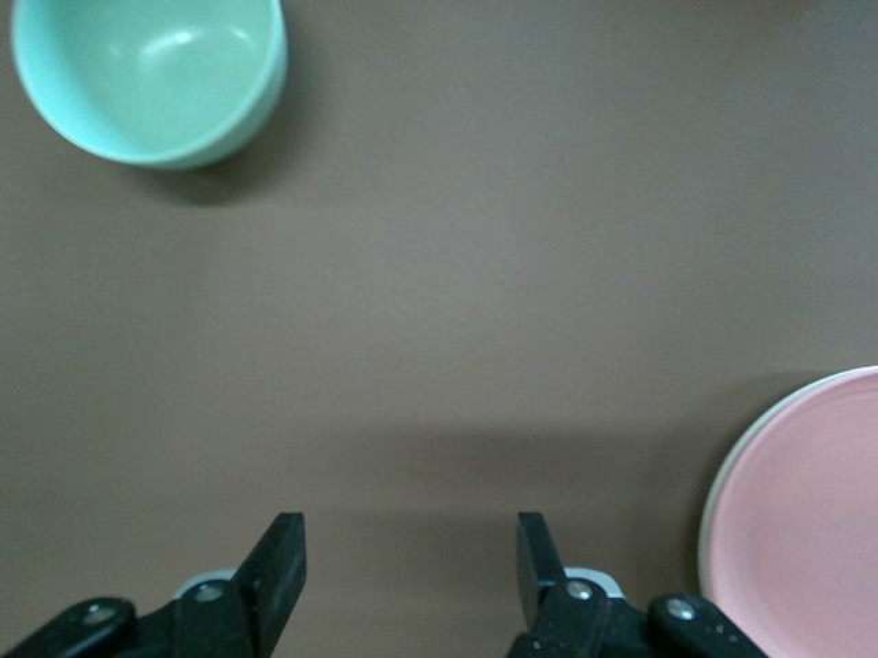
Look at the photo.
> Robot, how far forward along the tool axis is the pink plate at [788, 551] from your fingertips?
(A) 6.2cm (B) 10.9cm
B
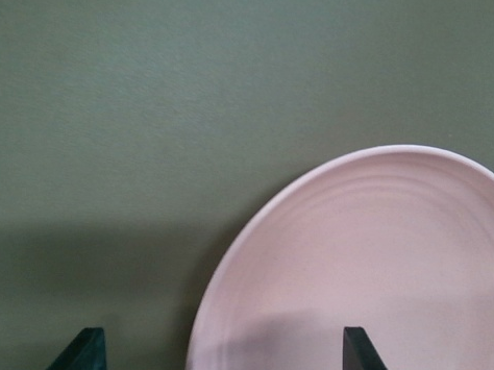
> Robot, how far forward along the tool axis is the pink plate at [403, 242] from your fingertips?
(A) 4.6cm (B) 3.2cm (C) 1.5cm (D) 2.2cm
A
